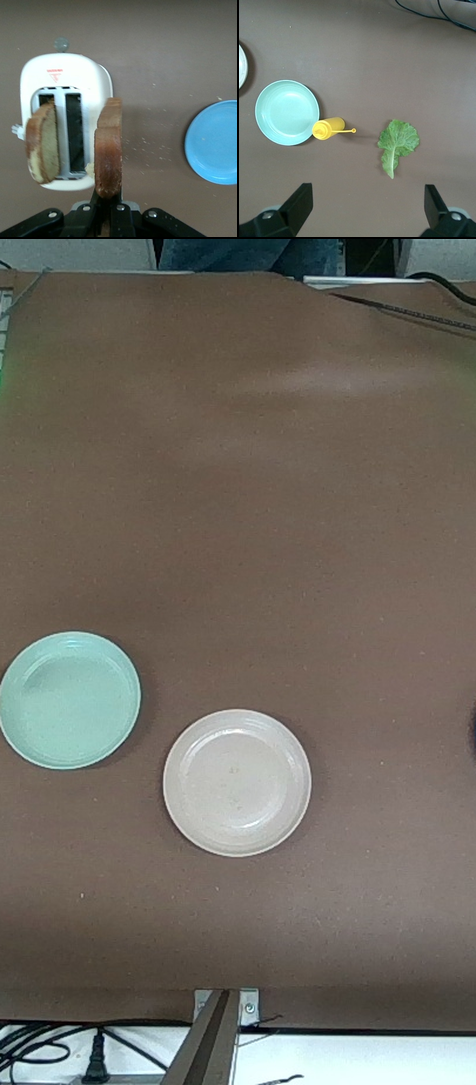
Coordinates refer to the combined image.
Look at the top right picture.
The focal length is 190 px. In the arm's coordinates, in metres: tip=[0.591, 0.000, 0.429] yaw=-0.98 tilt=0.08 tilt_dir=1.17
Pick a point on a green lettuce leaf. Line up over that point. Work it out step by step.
Green lettuce leaf: at (397, 140)
Going straight down, the gripper lands at: (384, 131)
Offset right in the picture ≈ 0.042 m
Offset up in the picture ≈ -0.028 m
Picture right, in the arm's axes = (cos(yaw), sin(yaw)) = (cos(-0.98), sin(-0.98)) = (0.557, -0.830)
Picture up, in the arm's axes = (-sin(yaw), cos(yaw)) = (0.830, 0.557)
Move = offset right * picture right + offset up * picture up = 0.042 * (0.557, -0.830) + (-0.028) * (0.830, 0.557) = (0.000, -0.050) m
Goal = tip + move = (0.591, 0.000) + (0.000, -0.050) = (0.591, -0.050) m
Length of the move = sqrt(0.000^2 + (-0.050)^2) = 0.050 m
Lined up to begin with (within 0.02 m)? 0.050 >= 0.02, so no
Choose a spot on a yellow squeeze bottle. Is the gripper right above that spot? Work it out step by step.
Yellow squeeze bottle: at (329, 128)
Going straight down, the gripper lands at: (384, 131)
Offset right in the picture ≈ -0.126 m
Offset up in the picture ≈ 0.026 m
Picture right, in the arm's axes = (cos(yaw), sin(yaw)) = (cos(-0.98), sin(-0.98)) = (0.557, -0.830)
Picture up, in the arm's axes = (-sin(yaw), cos(yaw)) = (0.830, 0.557)
Move = offset right * picture right + offset up * picture up = -0.126 * (0.557, -0.830) + 0.026 * (0.830, 0.557) = (-0.049, 0.119) m
Goal = tip + move = (0.591, 0.000) + (-0.049, 0.119) = (0.542, 0.119) m
Length of the move = sqrt((-0.049)^2 + 0.119^2) = 0.129 m
Lined up (within 0.02 m)? 0.129 >= 0.02, so no
